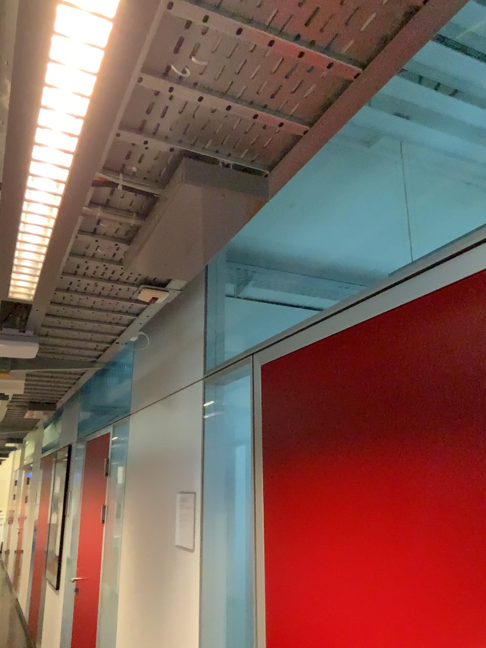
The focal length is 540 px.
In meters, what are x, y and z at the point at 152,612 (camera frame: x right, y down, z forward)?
(-0.41, 1.35, 2.46)

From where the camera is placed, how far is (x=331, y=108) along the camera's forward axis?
91 cm

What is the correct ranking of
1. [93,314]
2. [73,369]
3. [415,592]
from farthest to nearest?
[73,369] > [93,314] > [415,592]

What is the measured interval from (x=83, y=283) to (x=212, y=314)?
0.77 meters

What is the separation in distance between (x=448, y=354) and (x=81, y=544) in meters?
3.89

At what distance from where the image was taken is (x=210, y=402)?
2.23 m

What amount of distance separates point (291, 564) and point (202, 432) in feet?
2.67

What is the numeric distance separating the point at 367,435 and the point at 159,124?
2.63 feet

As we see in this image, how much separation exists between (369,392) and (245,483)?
1006mm

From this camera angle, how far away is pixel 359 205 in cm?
289

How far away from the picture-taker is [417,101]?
2396 mm

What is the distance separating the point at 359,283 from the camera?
3496 millimetres

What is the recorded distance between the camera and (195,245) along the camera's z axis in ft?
4.14

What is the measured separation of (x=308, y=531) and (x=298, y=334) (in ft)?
1.76

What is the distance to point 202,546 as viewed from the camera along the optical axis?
2.04 m

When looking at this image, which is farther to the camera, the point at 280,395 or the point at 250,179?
the point at 280,395

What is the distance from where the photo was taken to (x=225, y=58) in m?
0.81

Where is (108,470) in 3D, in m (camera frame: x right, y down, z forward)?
(-1.00, 1.16, 4.07)

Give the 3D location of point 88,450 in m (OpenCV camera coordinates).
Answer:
(-1.22, 1.06, 4.30)

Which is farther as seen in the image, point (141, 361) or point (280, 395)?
point (141, 361)

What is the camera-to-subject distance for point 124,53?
0.70 meters

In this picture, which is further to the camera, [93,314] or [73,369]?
[73,369]

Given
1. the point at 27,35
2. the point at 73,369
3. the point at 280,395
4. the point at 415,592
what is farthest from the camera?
the point at 73,369
